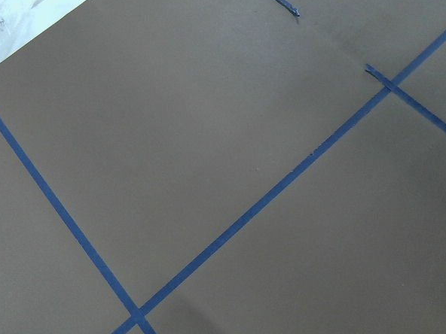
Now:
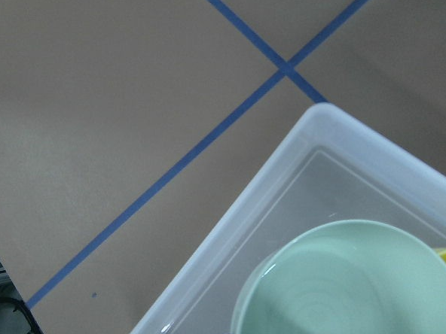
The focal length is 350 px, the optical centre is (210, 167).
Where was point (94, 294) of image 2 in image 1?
out of view
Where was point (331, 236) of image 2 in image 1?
out of view
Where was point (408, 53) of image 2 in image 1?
[243, 314]
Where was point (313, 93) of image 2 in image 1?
out of view
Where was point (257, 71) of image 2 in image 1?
[109, 318]
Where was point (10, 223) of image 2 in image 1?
out of view
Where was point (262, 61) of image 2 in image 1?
[115, 308]
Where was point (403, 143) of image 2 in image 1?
out of view
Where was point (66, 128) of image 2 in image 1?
out of view
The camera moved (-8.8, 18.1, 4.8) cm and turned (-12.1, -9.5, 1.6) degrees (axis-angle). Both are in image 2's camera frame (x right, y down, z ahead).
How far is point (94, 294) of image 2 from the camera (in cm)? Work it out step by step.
In image 1: out of view, so can't triangulate
Depth by eye: about 38.5 cm
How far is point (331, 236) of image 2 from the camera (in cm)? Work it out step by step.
In image 1: out of view, so can't triangulate
Depth by eye: about 20.5 cm
